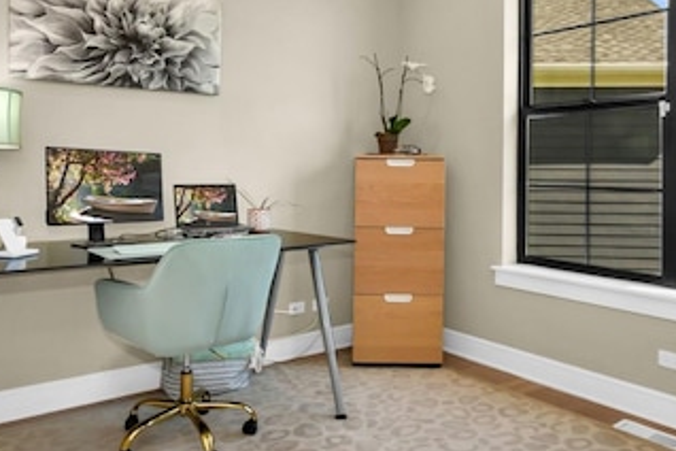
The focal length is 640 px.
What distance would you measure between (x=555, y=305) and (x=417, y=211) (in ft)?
2.96

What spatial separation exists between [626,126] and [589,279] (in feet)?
2.62

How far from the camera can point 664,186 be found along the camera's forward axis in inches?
122

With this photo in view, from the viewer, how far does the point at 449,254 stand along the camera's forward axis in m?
4.11

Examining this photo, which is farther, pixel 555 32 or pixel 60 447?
pixel 555 32

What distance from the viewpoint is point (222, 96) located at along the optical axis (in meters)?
3.54

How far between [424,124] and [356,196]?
30.6 inches

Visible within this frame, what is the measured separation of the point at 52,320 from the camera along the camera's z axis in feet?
10.3

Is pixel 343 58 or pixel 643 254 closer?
pixel 643 254

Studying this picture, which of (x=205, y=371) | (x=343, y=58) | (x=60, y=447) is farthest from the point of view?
(x=343, y=58)

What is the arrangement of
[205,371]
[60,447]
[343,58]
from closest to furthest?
[60,447] → [205,371] → [343,58]

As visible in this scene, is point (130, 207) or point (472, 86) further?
point (472, 86)

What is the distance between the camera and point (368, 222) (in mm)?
3808

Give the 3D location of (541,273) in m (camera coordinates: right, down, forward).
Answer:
(1.10, 0.25, 3.55)

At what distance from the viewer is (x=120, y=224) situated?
3226 mm

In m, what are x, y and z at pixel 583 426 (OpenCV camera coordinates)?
(1.10, 0.88, 3.03)

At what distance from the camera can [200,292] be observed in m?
2.50

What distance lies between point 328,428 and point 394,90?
7.50 feet

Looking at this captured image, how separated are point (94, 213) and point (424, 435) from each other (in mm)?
1832

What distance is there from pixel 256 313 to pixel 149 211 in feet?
3.19

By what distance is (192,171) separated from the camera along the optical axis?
3.48 m

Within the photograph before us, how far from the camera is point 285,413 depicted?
314 cm

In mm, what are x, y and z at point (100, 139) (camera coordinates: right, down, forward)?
(-1167, -432, 3154)
